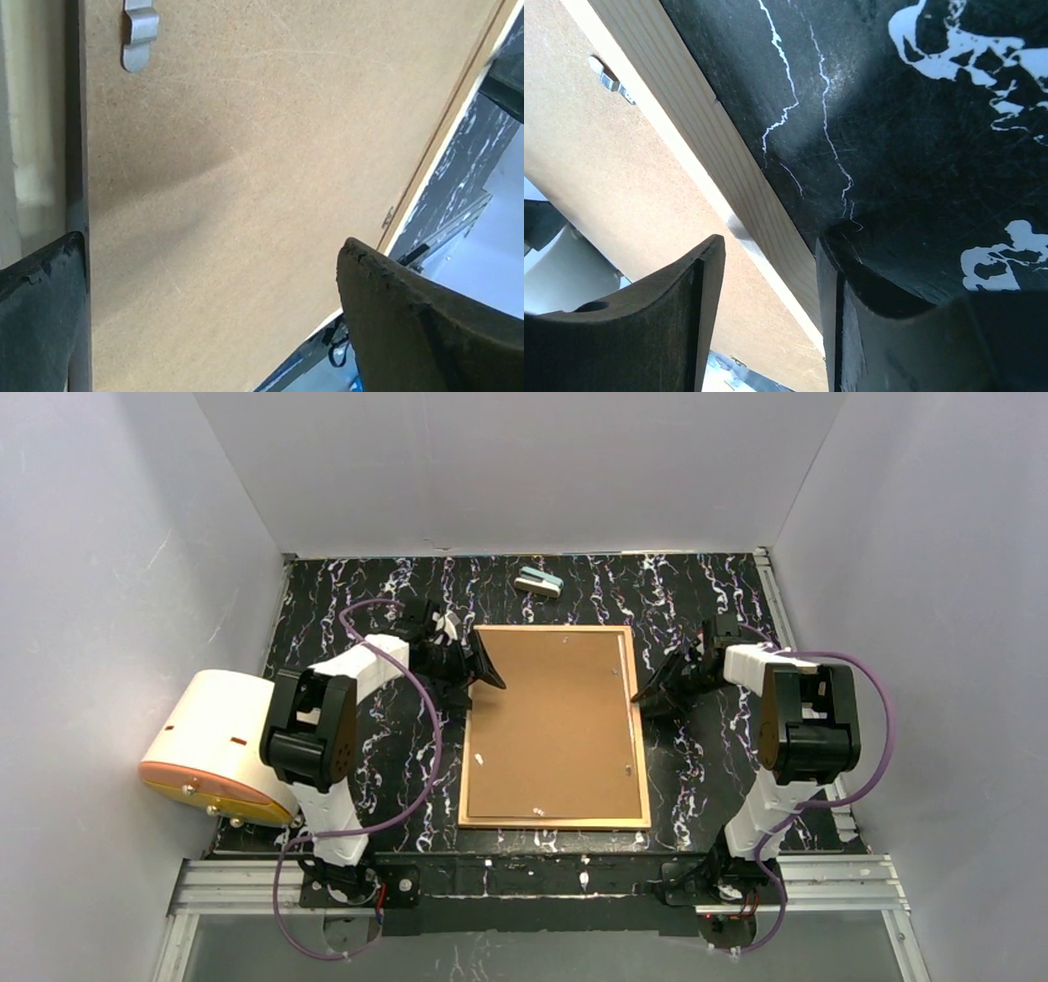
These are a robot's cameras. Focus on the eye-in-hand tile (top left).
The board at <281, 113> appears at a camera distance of 20.6 centimeters.
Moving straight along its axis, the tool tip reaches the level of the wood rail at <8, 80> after 1.0 centimeters.
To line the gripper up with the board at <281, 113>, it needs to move 2.8 centimeters right.
